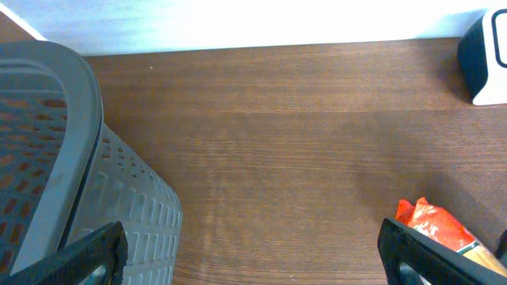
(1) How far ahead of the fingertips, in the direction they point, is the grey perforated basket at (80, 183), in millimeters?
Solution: 46
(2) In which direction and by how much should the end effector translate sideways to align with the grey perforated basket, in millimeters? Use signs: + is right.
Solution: -95
